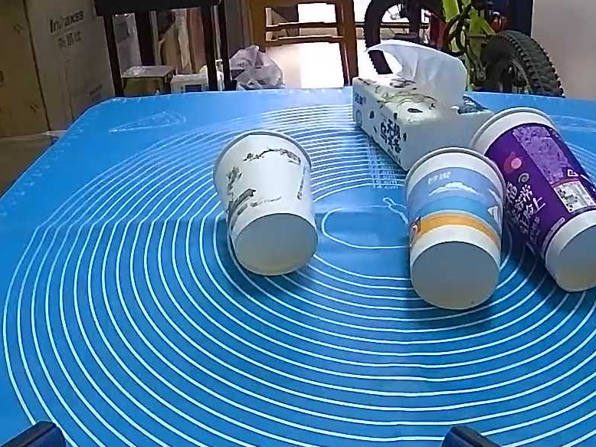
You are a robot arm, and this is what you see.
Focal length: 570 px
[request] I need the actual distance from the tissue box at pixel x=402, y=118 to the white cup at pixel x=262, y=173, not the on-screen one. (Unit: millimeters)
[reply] 167 mm
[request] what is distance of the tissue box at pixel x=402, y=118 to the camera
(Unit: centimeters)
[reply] 44.3 cm
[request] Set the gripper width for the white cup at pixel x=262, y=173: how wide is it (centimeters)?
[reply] 5.4 cm
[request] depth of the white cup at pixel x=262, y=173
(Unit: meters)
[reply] 0.344 m
